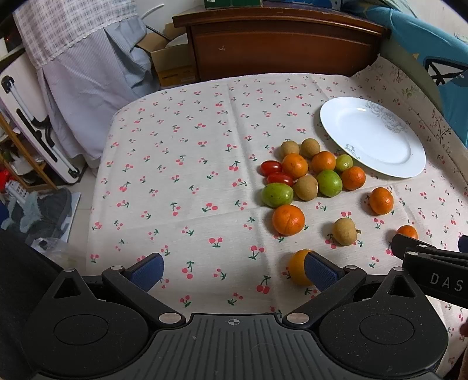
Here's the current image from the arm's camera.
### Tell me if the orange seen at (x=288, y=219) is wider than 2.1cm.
yes

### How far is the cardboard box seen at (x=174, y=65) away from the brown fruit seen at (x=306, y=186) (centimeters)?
55.7cm

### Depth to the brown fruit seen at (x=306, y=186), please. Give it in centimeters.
23.3cm

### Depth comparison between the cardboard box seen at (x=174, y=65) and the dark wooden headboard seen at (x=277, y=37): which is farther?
the cardboard box

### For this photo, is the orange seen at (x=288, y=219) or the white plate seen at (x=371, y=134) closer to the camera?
the orange

